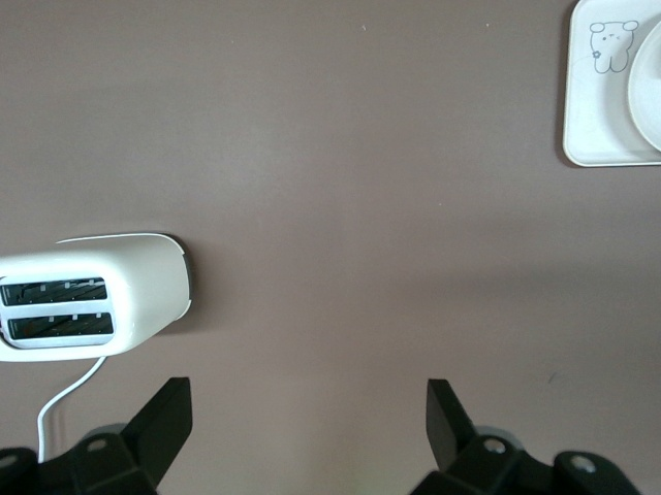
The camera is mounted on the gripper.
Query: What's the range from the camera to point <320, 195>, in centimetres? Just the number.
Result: 57.6
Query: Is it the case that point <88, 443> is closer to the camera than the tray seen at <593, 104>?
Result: Yes.
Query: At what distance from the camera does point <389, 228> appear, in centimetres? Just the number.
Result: 57.8
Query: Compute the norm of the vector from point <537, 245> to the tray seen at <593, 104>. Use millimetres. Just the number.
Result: 201
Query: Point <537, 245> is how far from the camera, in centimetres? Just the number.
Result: 57.0
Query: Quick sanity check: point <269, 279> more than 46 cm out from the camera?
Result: Yes.
